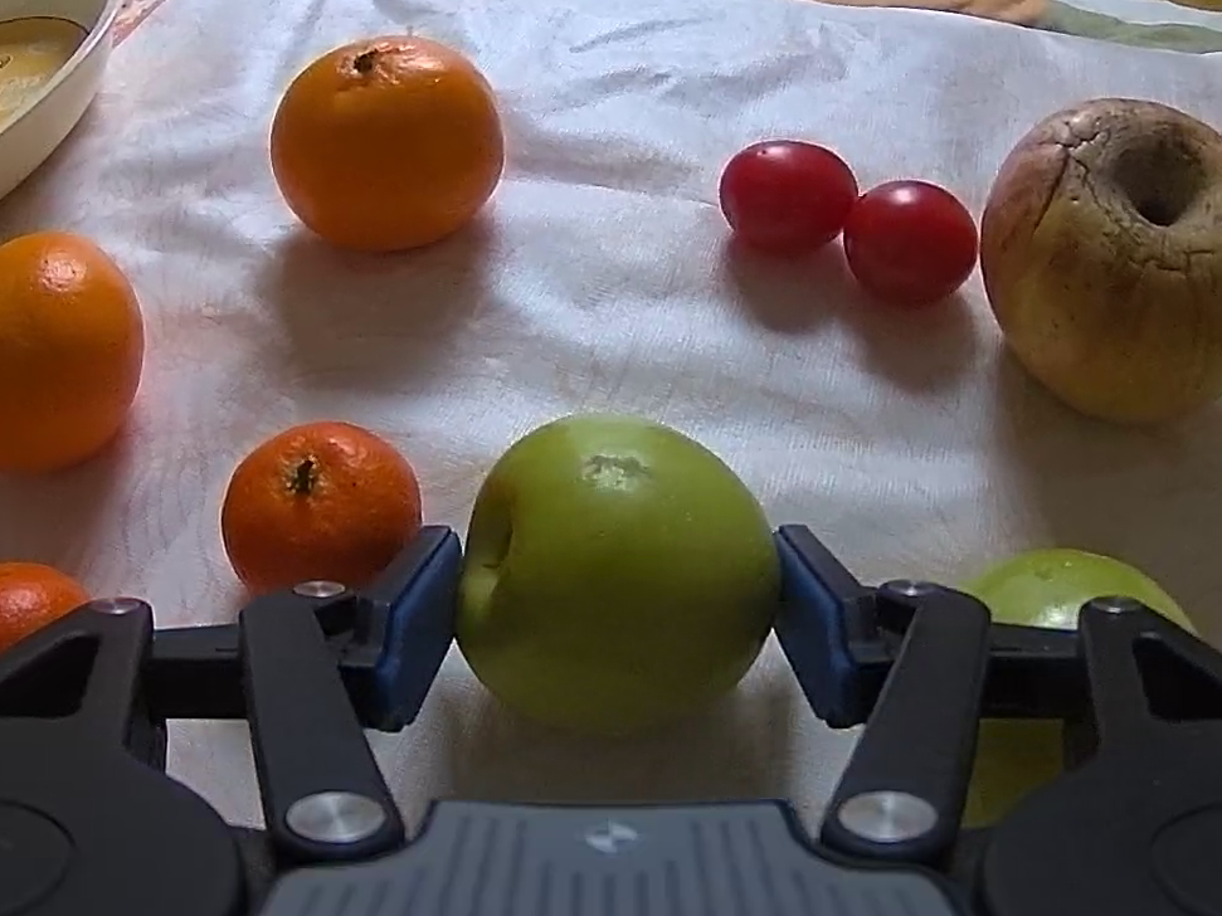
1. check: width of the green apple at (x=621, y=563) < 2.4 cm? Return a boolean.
False
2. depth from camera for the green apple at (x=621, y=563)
11.4 cm
